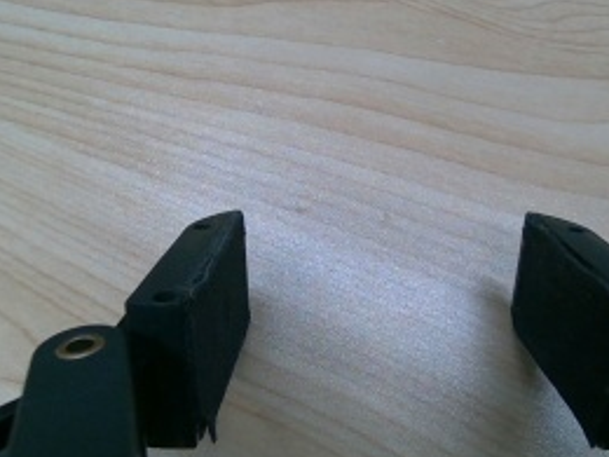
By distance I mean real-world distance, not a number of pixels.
[INFO] Euclidean the point at column 347, row 411–the point at column 467, row 434: 2.3 cm
[INFO] Euclidean the point at column 441, row 415–the point at column 425, row 50: 10.0 cm
[INFO] Euclidean the point at column 286, row 404–the point at column 429, row 390: 2.8 cm
[INFO] farther object (the point at column 600, row 343 | the point at column 467, row 434): The point at column 467, row 434
[INFO] lens-to-point at column 441, row 415 distance: 9.4 cm
[INFO] the point at column 429, row 390 camera range: 9.7 cm
